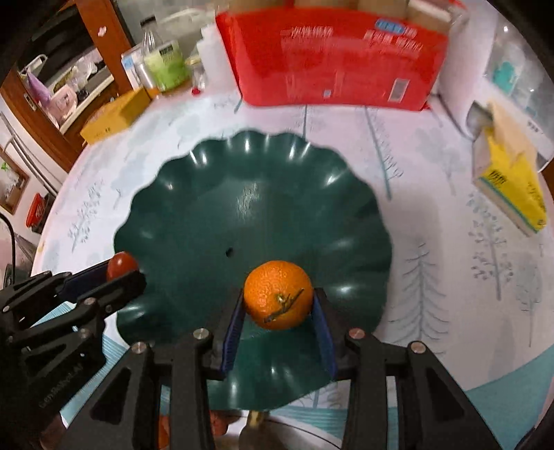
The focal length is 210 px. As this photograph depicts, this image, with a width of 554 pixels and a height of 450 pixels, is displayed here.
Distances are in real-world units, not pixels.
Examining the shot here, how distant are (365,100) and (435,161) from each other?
12.4 cm

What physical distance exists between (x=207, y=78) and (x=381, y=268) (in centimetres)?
39.8

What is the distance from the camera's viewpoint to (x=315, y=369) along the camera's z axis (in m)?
0.116

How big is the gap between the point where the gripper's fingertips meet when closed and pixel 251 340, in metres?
0.045

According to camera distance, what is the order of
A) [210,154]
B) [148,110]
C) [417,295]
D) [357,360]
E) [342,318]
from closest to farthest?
[357,360] → [342,318] → [417,295] → [210,154] → [148,110]

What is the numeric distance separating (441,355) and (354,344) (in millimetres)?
129

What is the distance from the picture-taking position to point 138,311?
0.147 meters

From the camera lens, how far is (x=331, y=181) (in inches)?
6.72

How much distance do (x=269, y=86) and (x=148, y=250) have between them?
235 millimetres

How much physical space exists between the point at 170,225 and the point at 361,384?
198mm

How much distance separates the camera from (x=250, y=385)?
0.386 feet

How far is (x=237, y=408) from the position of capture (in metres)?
0.105

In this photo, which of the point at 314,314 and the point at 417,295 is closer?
the point at 314,314

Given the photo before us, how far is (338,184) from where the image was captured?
16.7cm

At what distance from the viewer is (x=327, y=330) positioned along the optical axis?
8.6cm

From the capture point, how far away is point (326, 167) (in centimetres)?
17.3

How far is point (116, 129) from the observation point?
0.302 metres

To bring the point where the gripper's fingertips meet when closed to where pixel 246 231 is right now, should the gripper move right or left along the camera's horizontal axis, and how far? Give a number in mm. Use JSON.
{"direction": "left", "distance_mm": 27}

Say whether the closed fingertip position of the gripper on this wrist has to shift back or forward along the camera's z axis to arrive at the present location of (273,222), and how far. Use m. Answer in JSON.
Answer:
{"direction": "forward", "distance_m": 0.045}

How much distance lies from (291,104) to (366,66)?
11.5cm

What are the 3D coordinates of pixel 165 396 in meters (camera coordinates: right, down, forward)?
(-0.099, 0.139, 0.128)

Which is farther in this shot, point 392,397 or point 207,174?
point 207,174

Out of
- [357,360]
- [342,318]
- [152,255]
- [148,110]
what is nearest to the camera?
[357,360]

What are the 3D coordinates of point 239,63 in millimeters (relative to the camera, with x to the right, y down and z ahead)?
(-46, -207, 185)

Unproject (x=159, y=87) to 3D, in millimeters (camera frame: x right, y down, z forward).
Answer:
(-239, -304, 295)

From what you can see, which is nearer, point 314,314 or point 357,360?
point 357,360

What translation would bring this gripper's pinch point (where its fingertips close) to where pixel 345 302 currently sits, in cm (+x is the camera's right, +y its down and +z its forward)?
(4.5, 0.7, 0.6)
